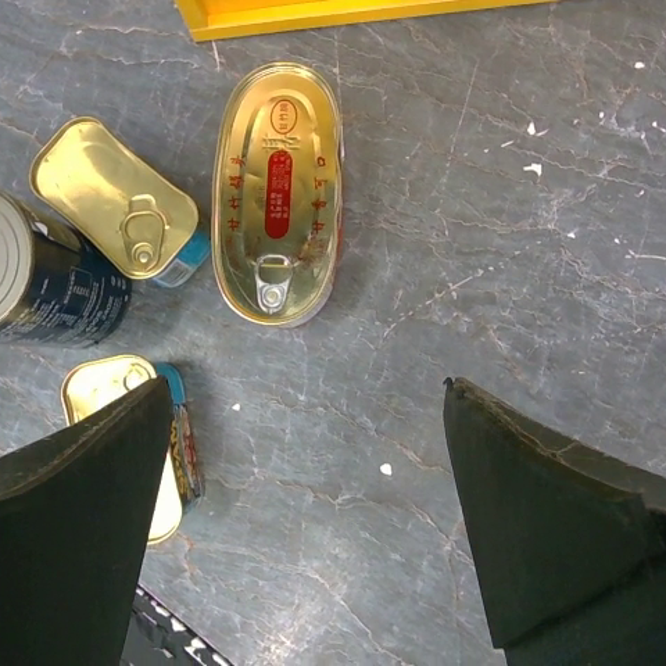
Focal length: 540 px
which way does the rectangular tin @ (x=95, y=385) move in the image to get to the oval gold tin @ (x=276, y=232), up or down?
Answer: Up
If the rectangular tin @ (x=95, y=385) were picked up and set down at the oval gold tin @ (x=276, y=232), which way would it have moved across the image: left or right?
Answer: Right
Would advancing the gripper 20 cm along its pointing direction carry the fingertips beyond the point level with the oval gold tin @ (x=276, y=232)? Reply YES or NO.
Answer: YES
